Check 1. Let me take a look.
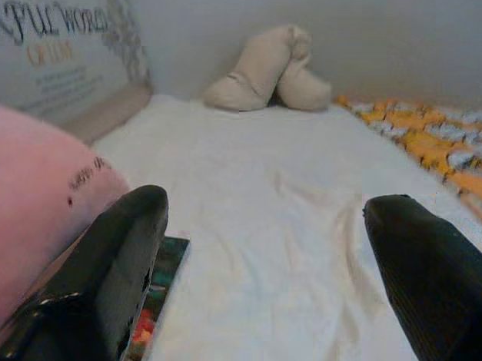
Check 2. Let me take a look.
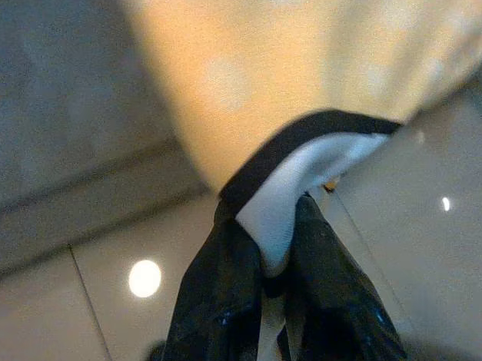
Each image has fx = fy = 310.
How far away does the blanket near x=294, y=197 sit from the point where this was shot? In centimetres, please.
6.4
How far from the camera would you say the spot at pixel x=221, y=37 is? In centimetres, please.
6.6
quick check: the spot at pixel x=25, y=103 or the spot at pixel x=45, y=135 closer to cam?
spot at pixel x=25, y=103
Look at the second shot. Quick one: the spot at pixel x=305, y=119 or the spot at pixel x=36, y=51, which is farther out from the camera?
spot at pixel x=36, y=51
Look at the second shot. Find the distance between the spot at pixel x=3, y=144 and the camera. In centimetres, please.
24.8
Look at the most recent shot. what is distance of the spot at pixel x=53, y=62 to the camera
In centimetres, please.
20.0
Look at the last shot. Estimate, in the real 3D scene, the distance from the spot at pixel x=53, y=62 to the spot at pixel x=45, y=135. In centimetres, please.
8.0
